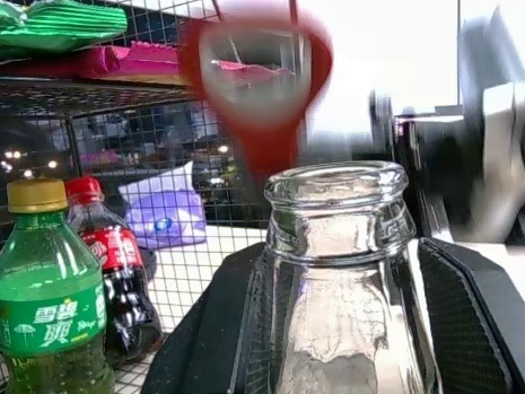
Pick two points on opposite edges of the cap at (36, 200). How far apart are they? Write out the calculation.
Real span ≈ 1.9 cm
Opposite edges: (35, 180), (38, 212)
Apparent span = √((38 - 35)² + (212 - 180)²) = 32 px
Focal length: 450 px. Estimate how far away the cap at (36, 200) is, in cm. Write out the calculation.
Depth = focal length · real span / apparent span = 450 · 1.9 / 32 = 26.7 cm
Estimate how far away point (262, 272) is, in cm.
9.1
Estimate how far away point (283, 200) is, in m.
0.087
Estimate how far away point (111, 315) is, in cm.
33.7
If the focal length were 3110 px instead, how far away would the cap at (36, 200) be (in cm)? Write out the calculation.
Depth = focal length · real span / apparent span = 3110 · 1.9 / 32 = 184.7 cm
